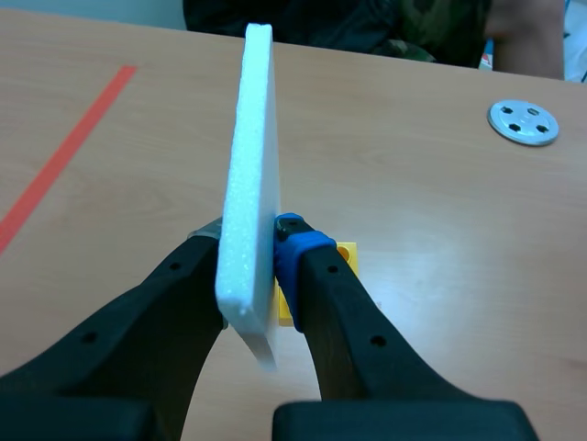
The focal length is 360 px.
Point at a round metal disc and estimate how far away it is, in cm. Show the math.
Position in the image: (523, 122)
Edges: (488, 110), (556, 135)
Span in pixels = sqrt((556 - 488)^2 + (135 - 110)^2) = 72 px
Real span: about 7.9 cm
Depth = focal length * real span / span in pixels = 360 * 7.9 / 72 = 39.5 cm
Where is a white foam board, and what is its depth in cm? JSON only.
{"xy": [249, 165], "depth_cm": 8.4}
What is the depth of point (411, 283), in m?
0.304
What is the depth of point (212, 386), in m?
0.251
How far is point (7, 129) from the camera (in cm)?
37.5
